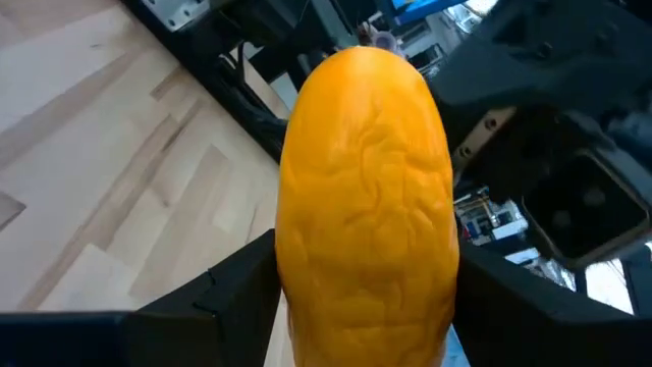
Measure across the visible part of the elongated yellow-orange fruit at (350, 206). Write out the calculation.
Actual span: about 4.2 cm
Opposite edges: (278, 206), (452, 206)
Apparent span = 452 - 278 = 174 px
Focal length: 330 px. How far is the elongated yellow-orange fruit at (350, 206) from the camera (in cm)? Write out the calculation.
Distance = focal length * actual span / apparent span = 330 * 4.2 / 174 = 8.0 cm
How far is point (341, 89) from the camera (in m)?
0.081
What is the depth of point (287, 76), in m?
0.755
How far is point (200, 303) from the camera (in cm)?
6.0
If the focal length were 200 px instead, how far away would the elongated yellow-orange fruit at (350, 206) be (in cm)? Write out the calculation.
Distance = focal length * actual span / apparent span = 200 * 4.2 / 174 = 4.8 cm
